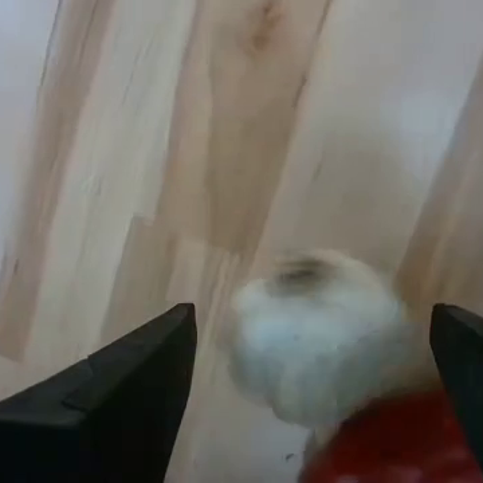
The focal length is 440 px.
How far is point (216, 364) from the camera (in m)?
0.148
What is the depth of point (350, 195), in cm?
13.2
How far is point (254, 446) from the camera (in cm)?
15.0
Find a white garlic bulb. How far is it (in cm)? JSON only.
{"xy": [319, 337], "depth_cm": 12.8}
